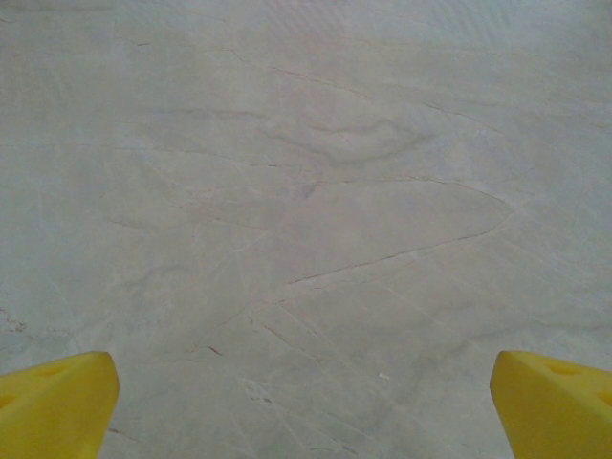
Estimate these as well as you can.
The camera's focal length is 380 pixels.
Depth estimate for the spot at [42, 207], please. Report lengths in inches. Looks like 7.1 in.
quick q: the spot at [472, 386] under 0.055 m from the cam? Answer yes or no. No
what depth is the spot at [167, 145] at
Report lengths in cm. Maybe 20.6 cm.
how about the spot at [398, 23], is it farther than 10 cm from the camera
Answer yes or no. Yes
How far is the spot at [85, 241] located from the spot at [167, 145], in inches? Straight line: 2.7 in.
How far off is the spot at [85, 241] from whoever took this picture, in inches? Close to 6.7 in.
